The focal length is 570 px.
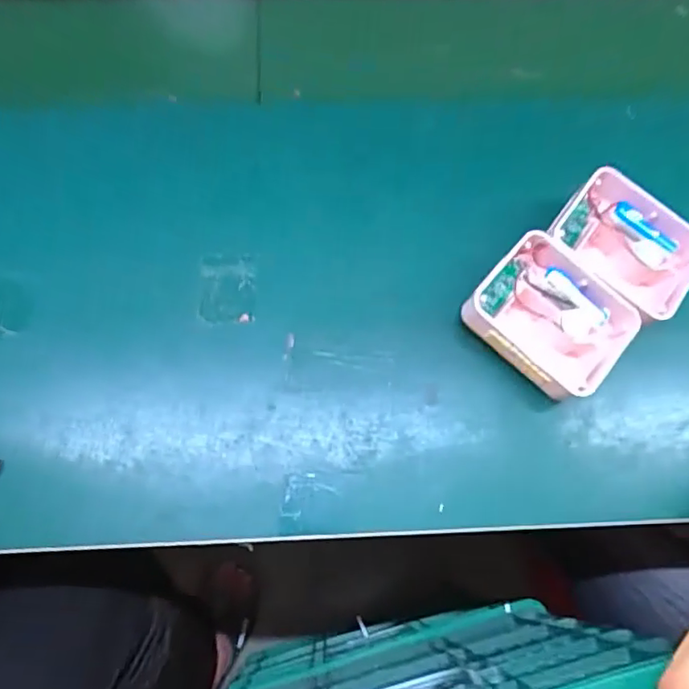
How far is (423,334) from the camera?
1.724 feet

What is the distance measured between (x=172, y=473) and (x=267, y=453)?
83mm

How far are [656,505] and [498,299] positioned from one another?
0.725 ft

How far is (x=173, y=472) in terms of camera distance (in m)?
0.49

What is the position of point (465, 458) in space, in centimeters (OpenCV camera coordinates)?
(10.6, 10.0, 49.3)

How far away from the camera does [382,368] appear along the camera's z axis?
0.52m

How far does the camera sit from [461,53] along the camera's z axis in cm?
62.4

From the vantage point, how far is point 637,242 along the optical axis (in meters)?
0.53

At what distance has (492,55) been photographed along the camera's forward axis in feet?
2.02

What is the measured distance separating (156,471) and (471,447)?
0.27m

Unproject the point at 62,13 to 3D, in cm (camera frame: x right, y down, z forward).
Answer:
(-32.2, -37.8, 65.1)

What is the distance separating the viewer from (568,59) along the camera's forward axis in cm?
60.7

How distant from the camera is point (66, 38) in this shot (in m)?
0.66

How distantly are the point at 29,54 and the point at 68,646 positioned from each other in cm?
72.2

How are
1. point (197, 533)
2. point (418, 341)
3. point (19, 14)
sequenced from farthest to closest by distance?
point (19, 14), point (418, 341), point (197, 533)

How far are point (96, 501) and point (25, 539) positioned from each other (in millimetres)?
60

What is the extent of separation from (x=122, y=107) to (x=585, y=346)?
0.56 meters

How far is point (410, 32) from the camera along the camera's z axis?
64.6 cm

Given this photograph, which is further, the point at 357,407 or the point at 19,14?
the point at 19,14

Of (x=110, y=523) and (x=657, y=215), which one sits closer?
(x=110, y=523)

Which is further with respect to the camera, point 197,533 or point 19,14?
point 19,14

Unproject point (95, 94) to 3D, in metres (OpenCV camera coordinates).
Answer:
(-0.288, -0.289, 0.659)

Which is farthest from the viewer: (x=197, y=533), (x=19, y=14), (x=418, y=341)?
(x=19, y=14)
